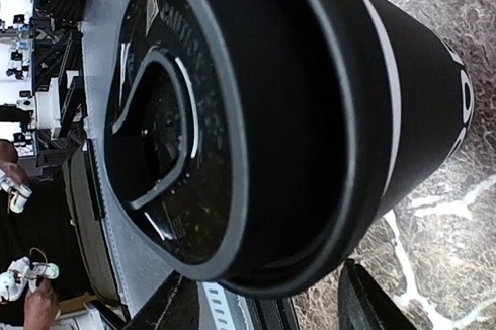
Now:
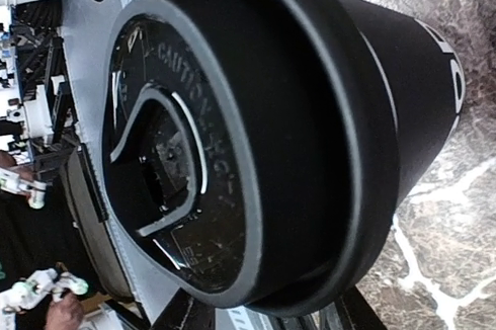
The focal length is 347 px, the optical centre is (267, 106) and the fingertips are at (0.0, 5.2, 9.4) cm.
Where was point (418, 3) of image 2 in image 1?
[437, 14]
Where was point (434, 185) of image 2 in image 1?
[440, 198]
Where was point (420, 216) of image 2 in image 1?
[423, 229]
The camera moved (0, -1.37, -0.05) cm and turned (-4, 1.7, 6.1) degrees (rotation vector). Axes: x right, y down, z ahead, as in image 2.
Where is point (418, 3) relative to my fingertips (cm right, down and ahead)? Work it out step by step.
Match in image 1: (437, 14)
Lens distortion: too large to triangulate
Estimated depth: about 14.0 cm
Right of the camera: about 6.7 cm
Down from the camera: about -4.6 cm
Offset = (right, down, depth) - fingertips = (6.7, -4.6, 14.0) - (0.0, 5.2, 9.4) = (6.7, -9.8, 4.6) cm
Between the fingers? no
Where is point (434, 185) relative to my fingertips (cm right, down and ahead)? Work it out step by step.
Match in image 1: (440, 198)
Lens distortion: noticeable, but triangulation still works here
Corrected for the turn = (440, 198) rotated by (4, -1.7, -6.1) degrees = (432, 154)
Disparity in y = 154 - 185 = -31 px
Pixels from centre = 154 - 106 = 48 px
Depth = (focal length * move down - pixels from centre * move ahead) / disparity = (347 * (-1.37) - 48 * (-0.05)) / (-31) = (-475.39 - (-2.4)) / (-31) = -472.99 / (-31) = 15.3 cm
Right of the camera: about 8.1 cm
Down from the camera: about 3.9 cm
Offset = (right, down, depth) - fingertips = (8.1, 3.9, 15.3) - (0.0, 5.2, 9.4) = (8.1, -1.3, 5.9) cm
Between the fingers? no
